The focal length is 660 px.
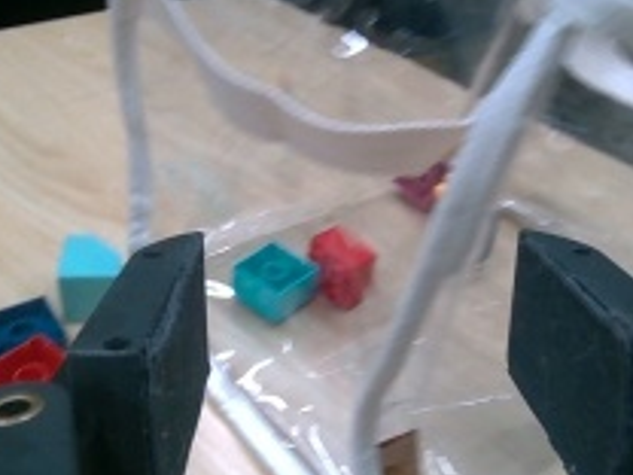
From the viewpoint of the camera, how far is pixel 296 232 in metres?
0.399

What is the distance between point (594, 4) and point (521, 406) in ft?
0.730

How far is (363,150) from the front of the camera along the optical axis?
0.630 ft

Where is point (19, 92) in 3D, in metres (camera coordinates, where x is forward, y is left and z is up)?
(0.500, 0.227, 0.110)

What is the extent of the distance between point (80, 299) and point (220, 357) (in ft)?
0.237

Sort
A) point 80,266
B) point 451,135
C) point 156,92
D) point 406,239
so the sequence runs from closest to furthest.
1. point 451,135
2. point 156,92
3. point 80,266
4. point 406,239

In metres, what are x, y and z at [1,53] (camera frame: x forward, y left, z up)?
(0.549, 0.264, 0.155)

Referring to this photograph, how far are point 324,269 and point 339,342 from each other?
0.134ft

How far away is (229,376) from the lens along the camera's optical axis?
303 mm

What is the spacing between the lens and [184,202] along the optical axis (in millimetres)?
336

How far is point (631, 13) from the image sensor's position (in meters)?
0.135

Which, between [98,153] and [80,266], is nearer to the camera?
[80,266]

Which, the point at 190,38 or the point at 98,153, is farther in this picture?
the point at 98,153

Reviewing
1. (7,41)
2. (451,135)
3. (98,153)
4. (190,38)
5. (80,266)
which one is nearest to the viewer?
(451,135)

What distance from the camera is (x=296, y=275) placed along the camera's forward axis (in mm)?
344

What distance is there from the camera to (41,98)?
49.6cm

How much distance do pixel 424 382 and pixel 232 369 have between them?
0.301 feet

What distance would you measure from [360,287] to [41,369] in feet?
0.550

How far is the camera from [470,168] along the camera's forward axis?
0.161 m

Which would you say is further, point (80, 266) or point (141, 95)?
point (80, 266)

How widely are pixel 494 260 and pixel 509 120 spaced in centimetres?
26.0

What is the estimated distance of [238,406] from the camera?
28.8cm

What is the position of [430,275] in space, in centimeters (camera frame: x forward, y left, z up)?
(17.8, -3.0, -1.0)
